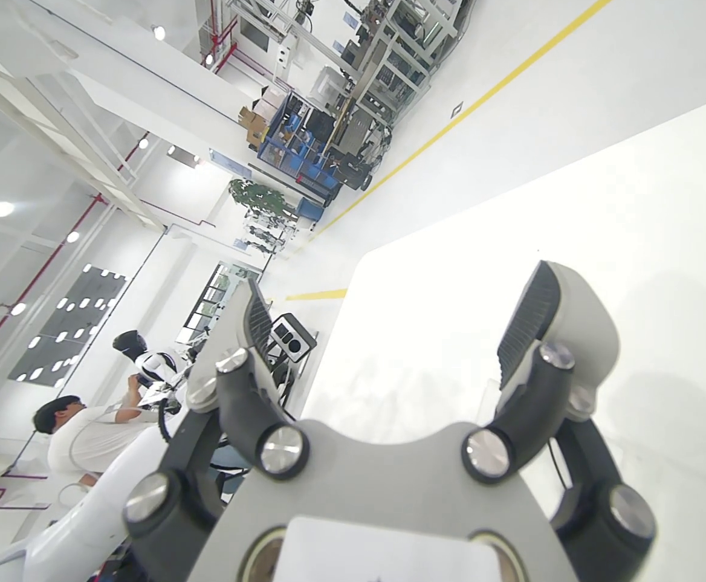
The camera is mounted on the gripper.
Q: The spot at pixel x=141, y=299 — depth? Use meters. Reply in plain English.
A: By my estimate, the spot at pixel x=141, y=299 is 6.29 m from the camera.
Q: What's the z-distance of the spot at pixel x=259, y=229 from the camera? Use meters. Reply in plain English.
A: From the lens, the spot at pixel x=259, y=229 is about 6.53 m away.
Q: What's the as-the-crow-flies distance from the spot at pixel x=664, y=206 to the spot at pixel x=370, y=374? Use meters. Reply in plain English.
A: Going straight from the spot at pixel x=664, y=206 to the spot at pixel x=370, y=374 covers 0.41 m.
